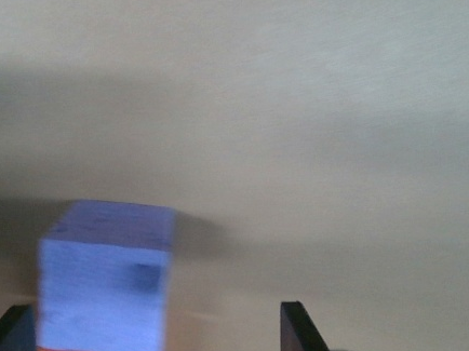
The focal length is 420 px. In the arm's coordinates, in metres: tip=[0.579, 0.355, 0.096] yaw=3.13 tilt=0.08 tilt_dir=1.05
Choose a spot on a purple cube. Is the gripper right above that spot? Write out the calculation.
Purple cube: at (106, 293)
Going straight down, the gripper lands at: (165, 266)
Error right in the image: about -0.029 m
Error up in the image: about -0.013 m
Image right, in the arm's axes = (cos(yaw), sin(yaw)) = (cos(3.13), sin(3.13)) = (-1.000, 0.012)
Image up, in the arm's axes = (-sin(yaw), cos(yaw)) = (-0.012, -1.000)
Move = error right * image right + error up * image up = -0.029 * (-1.000, 0.012) + (-0.013) * (-0.012, -1.000) = (0.029, 0.013) m
Goal = tip + move = (0.579, 0.355) + (0.029, 0.013) = (0.608, 0.368) m
Length of the move = sqrt(0.029^2 + 0.013^2) = 0.032 m
Lined up (within 0.02 m)? 0.032 >= 0.02, so no
